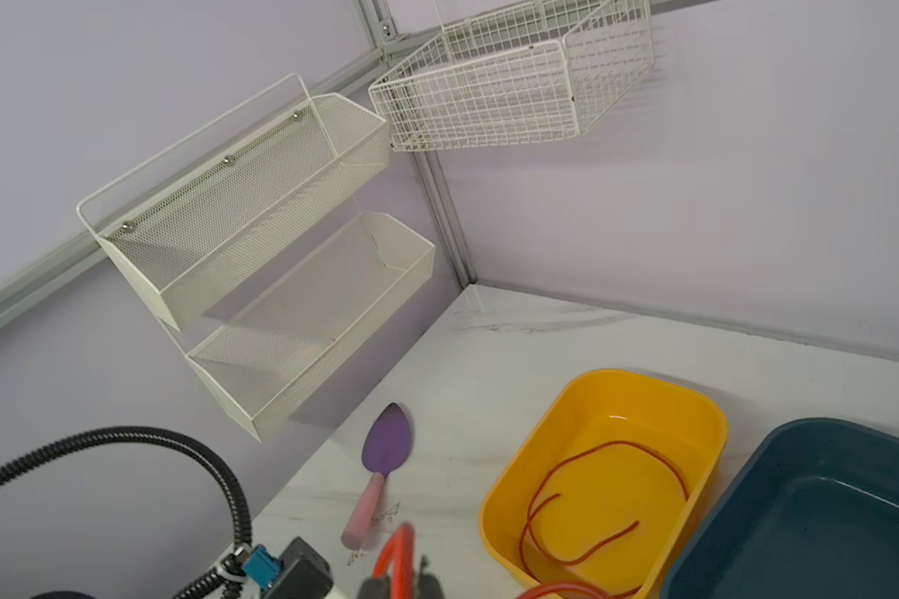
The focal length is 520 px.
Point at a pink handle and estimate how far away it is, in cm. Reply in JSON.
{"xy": [359, 522], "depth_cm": 59.9}
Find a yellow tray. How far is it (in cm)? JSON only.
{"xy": [614, 486], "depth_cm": 53.8}
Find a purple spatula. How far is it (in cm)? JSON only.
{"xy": [390, 439], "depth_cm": 71.1}
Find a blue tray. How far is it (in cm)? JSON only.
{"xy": [859, 582], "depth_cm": 40.2}
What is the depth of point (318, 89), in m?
0.707
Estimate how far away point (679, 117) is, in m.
0.562
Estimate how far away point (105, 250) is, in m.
0.552
